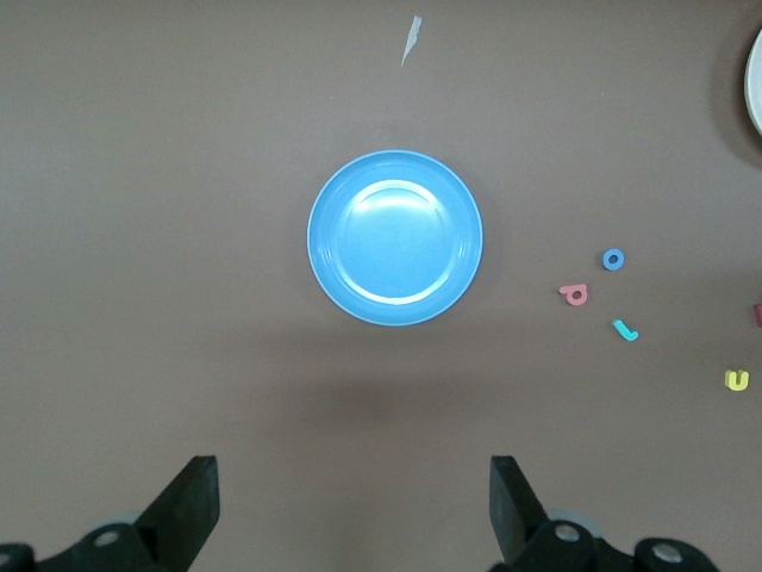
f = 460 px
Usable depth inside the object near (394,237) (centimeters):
1.9
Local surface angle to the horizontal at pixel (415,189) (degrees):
11
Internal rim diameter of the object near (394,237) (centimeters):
18.6
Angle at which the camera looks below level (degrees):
83
